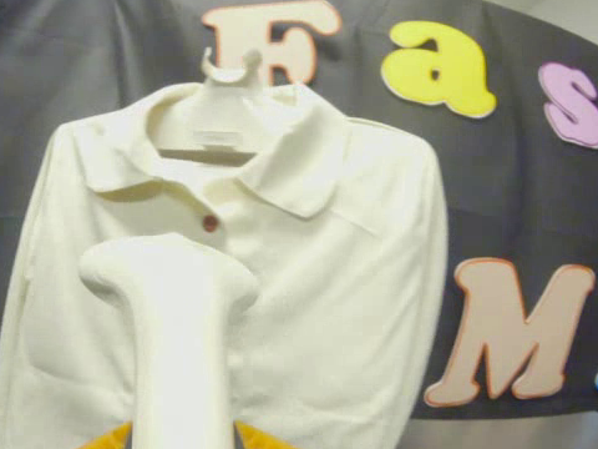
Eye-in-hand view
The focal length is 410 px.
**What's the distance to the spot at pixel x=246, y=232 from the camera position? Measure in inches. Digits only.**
12.8

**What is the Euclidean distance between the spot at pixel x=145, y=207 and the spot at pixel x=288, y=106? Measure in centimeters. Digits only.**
17.1

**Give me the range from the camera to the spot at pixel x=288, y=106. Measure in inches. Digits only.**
14.7

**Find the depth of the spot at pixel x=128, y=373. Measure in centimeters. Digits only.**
30.0

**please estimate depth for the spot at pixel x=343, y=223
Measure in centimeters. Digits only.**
33.0

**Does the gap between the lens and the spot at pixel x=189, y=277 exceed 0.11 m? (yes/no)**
yes

